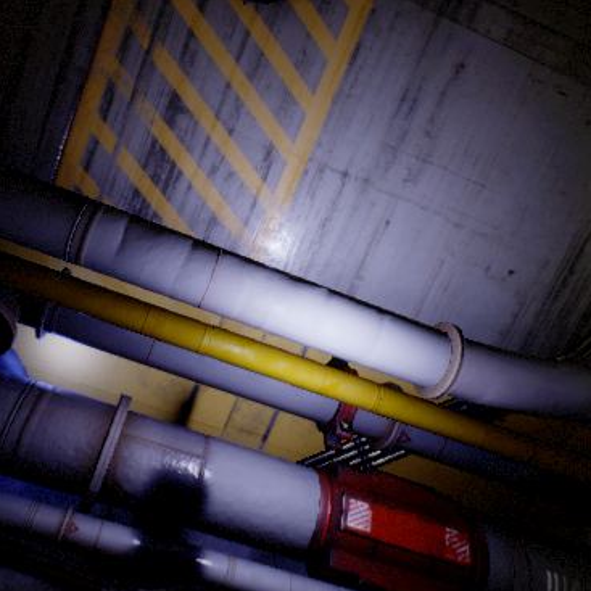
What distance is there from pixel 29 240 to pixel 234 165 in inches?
76.3

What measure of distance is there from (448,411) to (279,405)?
4.74ft

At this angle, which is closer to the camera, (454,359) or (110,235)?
(110,235)

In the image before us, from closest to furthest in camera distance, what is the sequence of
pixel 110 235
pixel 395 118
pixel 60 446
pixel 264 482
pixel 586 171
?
pixel 110 235 < pixel 60 446 < pixel 264 482 < pixel 395 118 < pixel 586 171

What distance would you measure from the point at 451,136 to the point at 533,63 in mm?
958

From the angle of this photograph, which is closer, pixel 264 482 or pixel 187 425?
pixel 264 482

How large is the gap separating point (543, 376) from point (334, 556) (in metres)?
2.26

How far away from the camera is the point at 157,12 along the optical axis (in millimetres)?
4153

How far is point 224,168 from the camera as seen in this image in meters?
4.65

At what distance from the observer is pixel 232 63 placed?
14.3 ft

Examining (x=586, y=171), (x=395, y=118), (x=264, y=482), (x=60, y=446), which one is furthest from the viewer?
(x=586, y=171)

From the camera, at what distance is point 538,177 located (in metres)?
5.10

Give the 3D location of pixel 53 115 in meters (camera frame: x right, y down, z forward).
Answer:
(-2.14, -1.60, 4.29)

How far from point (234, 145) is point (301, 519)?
327cm

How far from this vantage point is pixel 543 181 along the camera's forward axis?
16.8ft

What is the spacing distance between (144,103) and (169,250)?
1616 millimetres

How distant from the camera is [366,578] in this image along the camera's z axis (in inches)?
177

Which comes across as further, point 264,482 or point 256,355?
point 264,482

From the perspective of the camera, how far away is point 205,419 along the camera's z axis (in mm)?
5434

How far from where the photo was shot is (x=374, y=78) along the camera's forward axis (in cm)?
458

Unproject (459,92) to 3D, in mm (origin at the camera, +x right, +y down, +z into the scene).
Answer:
(1492, -1878, 4735)

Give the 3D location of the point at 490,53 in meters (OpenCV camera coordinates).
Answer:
(1.75, -2.20, 4.66)

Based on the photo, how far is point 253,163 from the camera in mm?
4673
